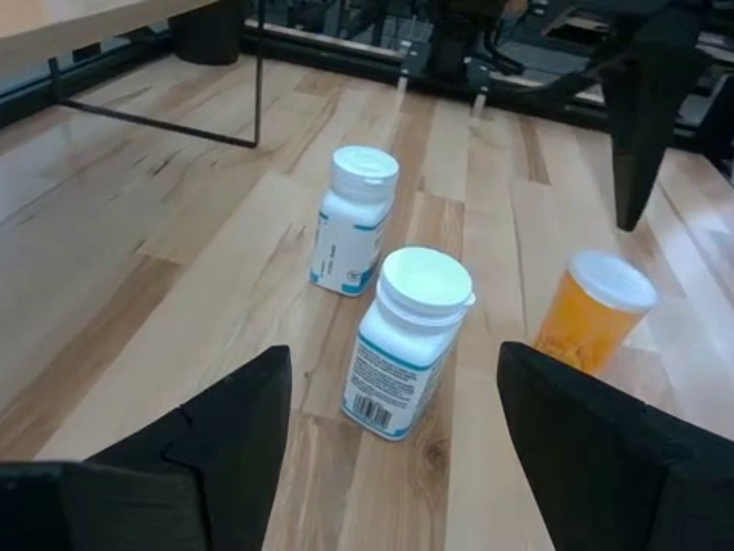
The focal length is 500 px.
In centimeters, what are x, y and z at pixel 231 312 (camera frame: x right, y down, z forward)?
(-8.0, 2.2, 29.0)

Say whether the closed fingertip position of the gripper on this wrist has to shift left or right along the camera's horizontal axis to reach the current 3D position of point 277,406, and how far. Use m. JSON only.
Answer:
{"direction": "left", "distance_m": 0.022}

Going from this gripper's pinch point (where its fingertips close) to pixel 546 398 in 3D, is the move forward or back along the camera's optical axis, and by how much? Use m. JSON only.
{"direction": "back", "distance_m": 0.024}

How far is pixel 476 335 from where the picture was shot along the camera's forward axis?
31.2 centimetres

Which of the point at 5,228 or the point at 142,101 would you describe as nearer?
the point at 5,228

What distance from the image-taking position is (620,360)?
31.8cm

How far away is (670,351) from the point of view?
33.4cm

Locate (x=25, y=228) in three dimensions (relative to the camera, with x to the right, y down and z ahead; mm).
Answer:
(-226, -31, 317)

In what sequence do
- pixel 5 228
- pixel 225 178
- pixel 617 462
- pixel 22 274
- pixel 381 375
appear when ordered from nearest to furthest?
pixel 617 462 < pixel 381 375 < pixel 22 274 < pixel 5 228 < pixel 225 178

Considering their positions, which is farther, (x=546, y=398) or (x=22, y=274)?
(x=22, y=274)

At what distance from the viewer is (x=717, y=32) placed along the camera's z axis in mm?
203

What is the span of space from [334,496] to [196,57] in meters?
0.60

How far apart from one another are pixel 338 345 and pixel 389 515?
100mm

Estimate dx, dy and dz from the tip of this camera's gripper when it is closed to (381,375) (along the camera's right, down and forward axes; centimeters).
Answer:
(0.0, 2.4, 10.8)

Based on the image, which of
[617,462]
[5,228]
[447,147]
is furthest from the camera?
[447,147]

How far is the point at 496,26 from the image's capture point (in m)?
0.67

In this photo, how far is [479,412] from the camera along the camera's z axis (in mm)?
265

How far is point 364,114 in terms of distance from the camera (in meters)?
0.59

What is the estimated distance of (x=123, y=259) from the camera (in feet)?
1.01

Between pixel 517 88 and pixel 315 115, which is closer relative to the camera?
pixel 315 115

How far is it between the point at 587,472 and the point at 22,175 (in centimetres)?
42.7

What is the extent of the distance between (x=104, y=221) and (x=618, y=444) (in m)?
0.35

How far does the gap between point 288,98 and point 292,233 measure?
0.938ft

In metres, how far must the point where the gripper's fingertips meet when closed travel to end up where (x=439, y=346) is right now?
0.10

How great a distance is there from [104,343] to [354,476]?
147 millimetres

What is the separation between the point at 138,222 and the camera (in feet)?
1.13

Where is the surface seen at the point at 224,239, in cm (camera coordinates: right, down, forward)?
(-10.1, -2.5, 34.4)
